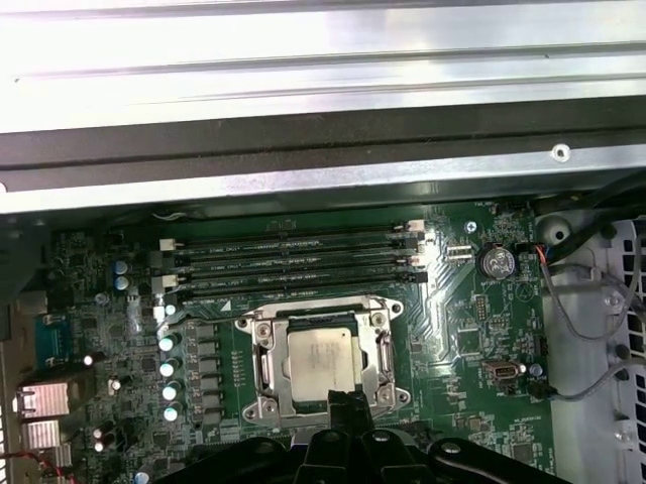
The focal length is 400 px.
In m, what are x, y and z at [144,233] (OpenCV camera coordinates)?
(-0.107, -0.008, 0.239)

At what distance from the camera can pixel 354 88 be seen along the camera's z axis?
0.264 meters

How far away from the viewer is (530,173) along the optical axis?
101 mm

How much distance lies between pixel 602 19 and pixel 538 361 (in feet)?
0.771

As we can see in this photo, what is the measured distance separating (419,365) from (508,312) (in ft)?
0.218

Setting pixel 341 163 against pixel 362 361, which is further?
pixel 362 361

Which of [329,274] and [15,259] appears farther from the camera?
[329,274]

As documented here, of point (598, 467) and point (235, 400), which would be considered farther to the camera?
point (598, 467)

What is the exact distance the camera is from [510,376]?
23.9 cm

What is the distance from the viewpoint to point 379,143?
0.098 meters

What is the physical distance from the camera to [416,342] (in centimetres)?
24.8

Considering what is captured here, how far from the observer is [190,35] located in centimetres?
25.8

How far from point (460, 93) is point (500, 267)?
120 millimetres

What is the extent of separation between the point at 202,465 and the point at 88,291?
180 mm

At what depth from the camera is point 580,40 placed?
270 millimetres

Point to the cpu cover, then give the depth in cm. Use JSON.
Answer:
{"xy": [270, 363], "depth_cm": 23.4}

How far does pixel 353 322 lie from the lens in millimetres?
240

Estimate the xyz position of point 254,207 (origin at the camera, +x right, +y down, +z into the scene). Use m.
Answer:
(-0.039, -0.023, 0.230)
